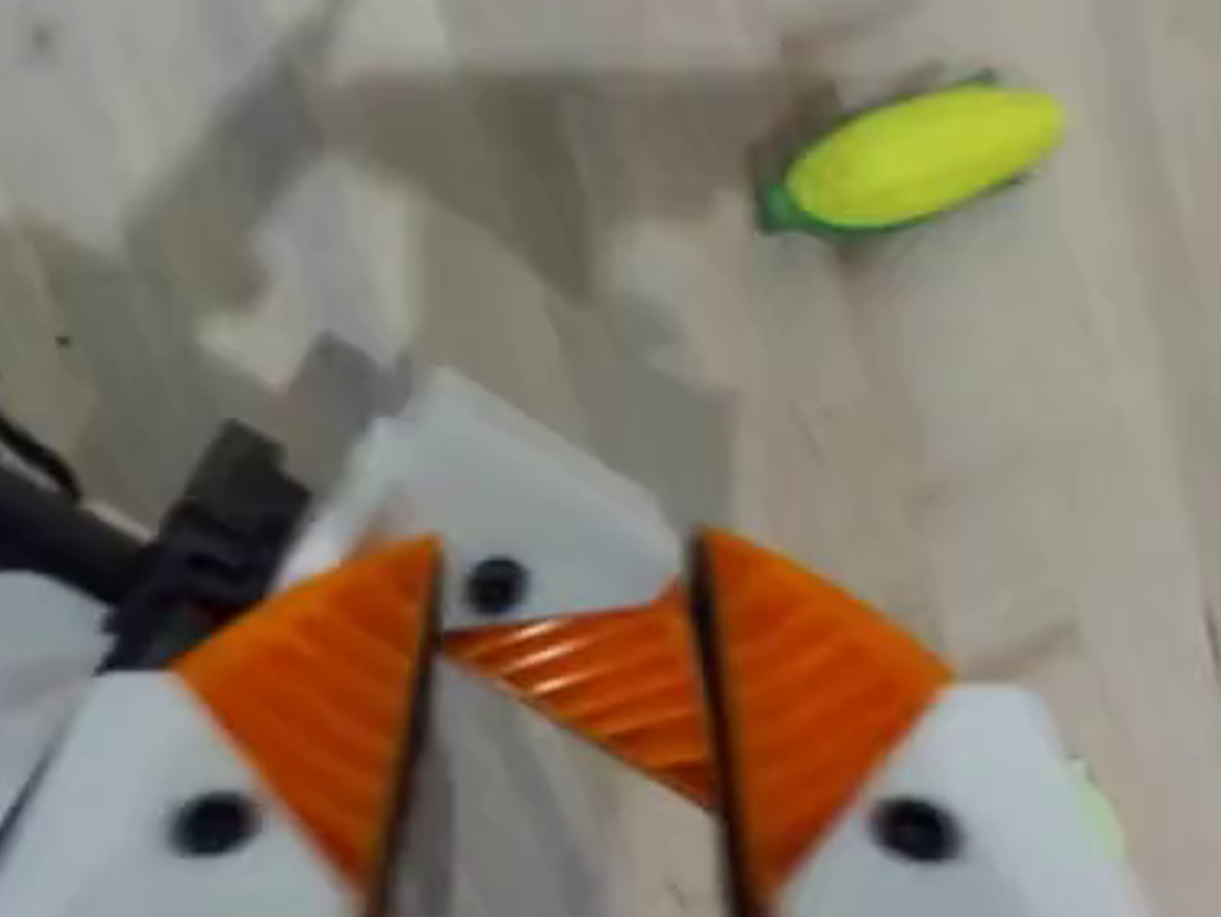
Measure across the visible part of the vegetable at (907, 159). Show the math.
Actual span ≈ 3.5 cm
Endpoints: (889, 103), (928, 220)
Apparent span = √((928 - 889)² + (220 - 103)²) = 123 px
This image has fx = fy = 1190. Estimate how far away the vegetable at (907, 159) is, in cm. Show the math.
Depth = focal length × actual span / apparent span = 1190 × 3.5 / 123 = 33.9 cm
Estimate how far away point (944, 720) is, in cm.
13.7
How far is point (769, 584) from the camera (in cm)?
16.6
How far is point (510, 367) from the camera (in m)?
0.376
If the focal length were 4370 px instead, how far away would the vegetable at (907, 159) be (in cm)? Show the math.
Depth = focal length × actual span / apparent span = 4370 × 3.5 / 123 = 124.3 cm
